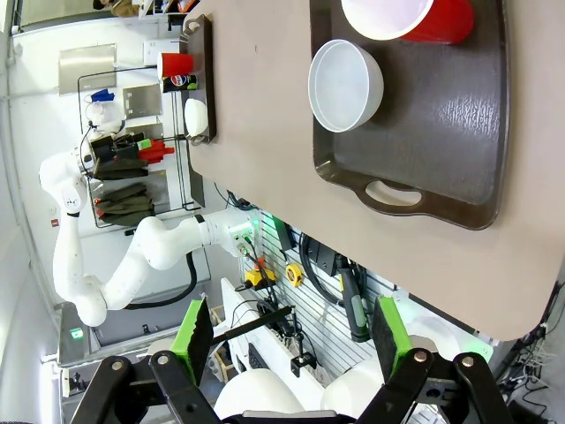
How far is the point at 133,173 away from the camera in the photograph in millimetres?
3916

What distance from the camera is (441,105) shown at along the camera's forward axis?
0.979 feet

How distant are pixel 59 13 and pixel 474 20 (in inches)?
181.96

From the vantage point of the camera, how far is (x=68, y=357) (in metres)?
3.101

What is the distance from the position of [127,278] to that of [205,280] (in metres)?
3.835

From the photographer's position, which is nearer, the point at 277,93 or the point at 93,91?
the point at 277,93

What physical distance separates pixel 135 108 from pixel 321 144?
390.5cm

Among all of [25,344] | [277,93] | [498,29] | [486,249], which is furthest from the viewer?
[25,344]

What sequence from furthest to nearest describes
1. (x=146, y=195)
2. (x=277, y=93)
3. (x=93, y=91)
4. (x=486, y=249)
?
(x=146, y=195), (x=93, y=91), (x=277, y=93), (x=486, y=249)

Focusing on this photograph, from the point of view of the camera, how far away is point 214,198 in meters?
4.066

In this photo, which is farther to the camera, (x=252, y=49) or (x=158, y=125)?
(x=158, y=125)

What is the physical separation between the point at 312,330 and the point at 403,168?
711 mm

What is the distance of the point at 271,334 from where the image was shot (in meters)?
1.082

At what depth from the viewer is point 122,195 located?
155.86 inches

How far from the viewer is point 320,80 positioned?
39.9 centimetres

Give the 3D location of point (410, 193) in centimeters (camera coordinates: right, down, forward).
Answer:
(14.7, -3.0, 36.3)

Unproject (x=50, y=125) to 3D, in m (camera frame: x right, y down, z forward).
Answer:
(-2.930, -1.156, 3.098)

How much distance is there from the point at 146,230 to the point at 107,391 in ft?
3.098

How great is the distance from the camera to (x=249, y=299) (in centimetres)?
124.4

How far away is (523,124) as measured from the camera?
0.228m

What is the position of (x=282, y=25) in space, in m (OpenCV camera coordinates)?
(-0.007, -0.349, 0.505)

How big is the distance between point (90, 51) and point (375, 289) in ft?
13.461

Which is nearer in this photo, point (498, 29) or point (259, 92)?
point (498, 29)
